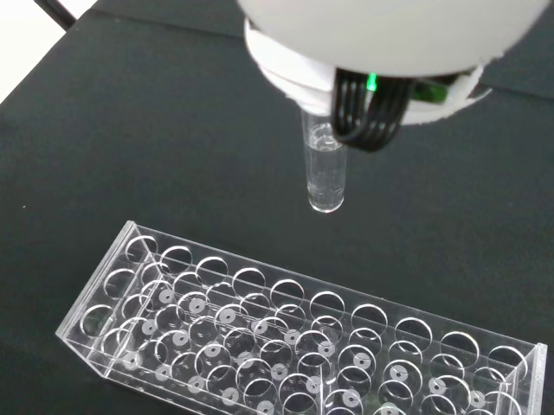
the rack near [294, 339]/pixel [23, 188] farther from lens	Pixel [23, 188].
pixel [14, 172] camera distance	45.9 centimetres.
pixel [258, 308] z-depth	37.0 centimetres.
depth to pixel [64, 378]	35.1 centimetres.
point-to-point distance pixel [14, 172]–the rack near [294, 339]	28.5 centimetres.
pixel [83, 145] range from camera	47.2 centimetres.
